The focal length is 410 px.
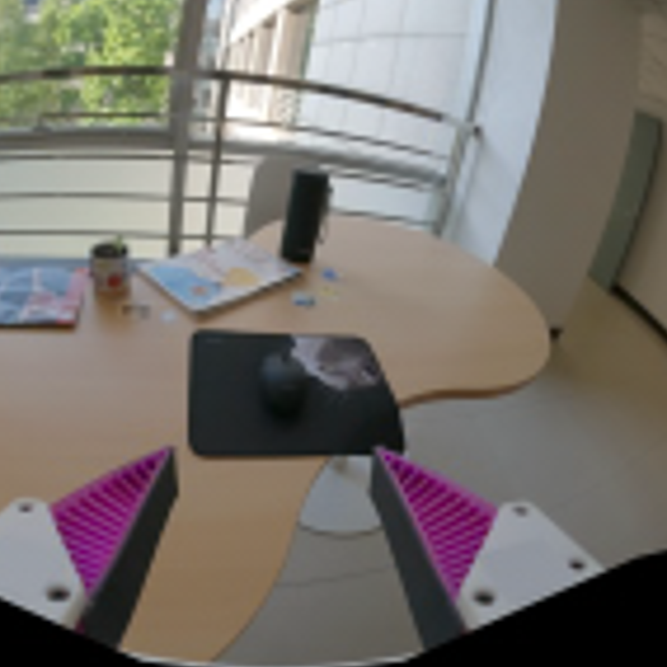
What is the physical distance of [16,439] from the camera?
0.37 metres

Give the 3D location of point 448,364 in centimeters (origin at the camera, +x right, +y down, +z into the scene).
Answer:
(20.9, 5.6, 72.4)

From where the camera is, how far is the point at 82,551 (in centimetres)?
7.7

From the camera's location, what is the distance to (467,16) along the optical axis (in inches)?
73.29

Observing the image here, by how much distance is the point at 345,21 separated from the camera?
8.017 feet

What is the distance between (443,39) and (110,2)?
2005 millimetres

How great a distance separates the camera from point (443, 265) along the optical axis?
1117mm

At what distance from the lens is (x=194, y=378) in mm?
545

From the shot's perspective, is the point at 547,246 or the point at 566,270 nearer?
the point at 547,246

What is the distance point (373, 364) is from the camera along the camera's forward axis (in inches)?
26.32

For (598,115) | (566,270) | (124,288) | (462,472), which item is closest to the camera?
(124,288)

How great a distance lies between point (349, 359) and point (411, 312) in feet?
0.80

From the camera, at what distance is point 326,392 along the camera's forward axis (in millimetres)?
589

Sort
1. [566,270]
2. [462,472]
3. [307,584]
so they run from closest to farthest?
[307,584] < [462,472] < [566,270]

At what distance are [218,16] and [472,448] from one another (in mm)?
2274

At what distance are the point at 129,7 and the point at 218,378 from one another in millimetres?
1844

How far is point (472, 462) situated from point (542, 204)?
1333mm

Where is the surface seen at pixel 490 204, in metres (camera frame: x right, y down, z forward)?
(0.858, -0.663, 2.004)

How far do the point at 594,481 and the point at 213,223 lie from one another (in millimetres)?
2327

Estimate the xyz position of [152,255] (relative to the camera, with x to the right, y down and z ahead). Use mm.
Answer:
(-957, -409, 2015)

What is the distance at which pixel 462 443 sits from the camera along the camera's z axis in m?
1.68

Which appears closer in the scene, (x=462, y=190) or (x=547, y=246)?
(x=547, y=246)

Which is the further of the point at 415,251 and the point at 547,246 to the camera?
the point at 547,246
